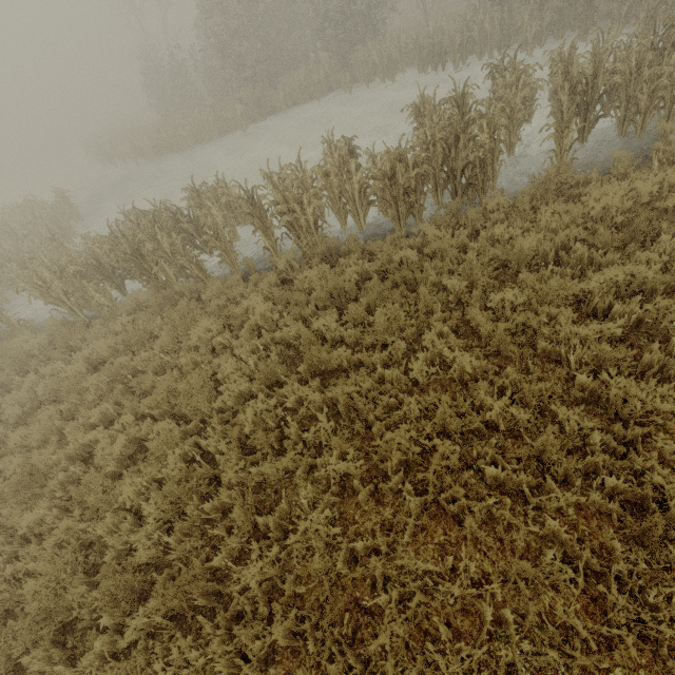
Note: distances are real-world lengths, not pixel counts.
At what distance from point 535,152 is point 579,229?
4522 mm

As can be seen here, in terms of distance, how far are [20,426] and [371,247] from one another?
348 inches

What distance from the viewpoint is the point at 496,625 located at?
3.17 meters

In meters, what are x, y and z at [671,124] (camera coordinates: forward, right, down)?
(6.80, 6.73, -4.28)

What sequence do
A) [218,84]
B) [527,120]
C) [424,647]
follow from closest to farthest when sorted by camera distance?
[424,647] → [527,120] → [218,84]

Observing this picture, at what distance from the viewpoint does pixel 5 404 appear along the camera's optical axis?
7766mm

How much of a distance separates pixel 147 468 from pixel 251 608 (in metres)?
2.63

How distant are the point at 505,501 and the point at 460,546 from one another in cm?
70

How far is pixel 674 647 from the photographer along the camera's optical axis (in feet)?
9.06

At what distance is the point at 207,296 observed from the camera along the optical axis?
822 cm

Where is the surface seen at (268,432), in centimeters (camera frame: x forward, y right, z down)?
(515, -105, 146)

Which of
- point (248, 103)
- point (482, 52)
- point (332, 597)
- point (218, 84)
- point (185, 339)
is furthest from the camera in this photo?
point (218, 84)

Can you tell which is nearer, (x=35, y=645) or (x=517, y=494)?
(x=517, y=494)

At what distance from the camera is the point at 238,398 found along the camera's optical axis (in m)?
5.98

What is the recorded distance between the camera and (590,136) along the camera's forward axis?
8.55 meters

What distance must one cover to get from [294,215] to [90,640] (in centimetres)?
754

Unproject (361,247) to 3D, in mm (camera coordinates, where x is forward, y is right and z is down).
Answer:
(7637, 537, -2040)

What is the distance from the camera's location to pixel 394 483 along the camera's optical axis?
407 cm

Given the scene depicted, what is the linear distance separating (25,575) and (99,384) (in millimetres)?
3208

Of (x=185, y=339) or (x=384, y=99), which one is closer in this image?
(x=185, y=339)

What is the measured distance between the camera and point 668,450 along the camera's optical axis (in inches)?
136

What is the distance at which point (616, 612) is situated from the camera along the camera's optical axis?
2.71 meters

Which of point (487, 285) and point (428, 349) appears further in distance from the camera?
point (487, 285)
